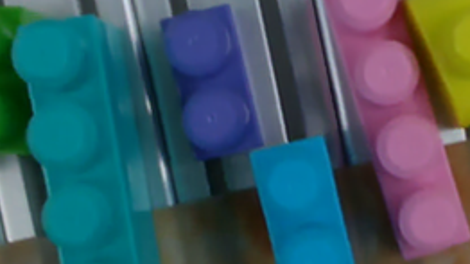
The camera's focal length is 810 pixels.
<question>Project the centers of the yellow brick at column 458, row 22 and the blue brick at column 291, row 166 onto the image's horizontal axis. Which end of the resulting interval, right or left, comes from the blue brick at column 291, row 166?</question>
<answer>left</answer>
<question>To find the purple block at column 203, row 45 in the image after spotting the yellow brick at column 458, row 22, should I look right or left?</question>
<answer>left</answer>
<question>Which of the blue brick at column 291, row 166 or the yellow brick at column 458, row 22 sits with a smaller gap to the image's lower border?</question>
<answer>the blue brick</answer>
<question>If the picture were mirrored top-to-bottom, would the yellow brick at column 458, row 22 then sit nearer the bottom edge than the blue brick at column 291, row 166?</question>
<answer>yes</answer>
